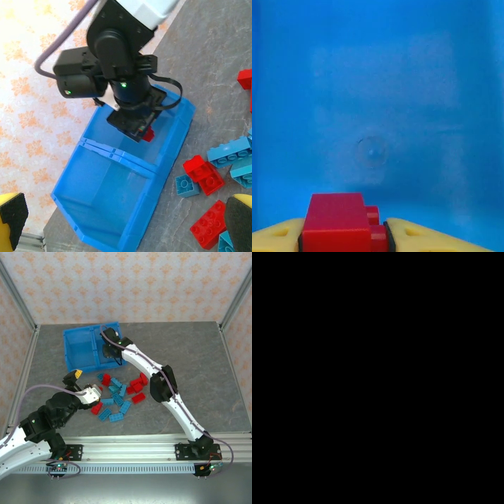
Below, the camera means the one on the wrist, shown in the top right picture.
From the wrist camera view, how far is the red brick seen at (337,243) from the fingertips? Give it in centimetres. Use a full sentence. The gap between the jaw tips and the red brick seen at (337,243) is about 2.0 centimetres.
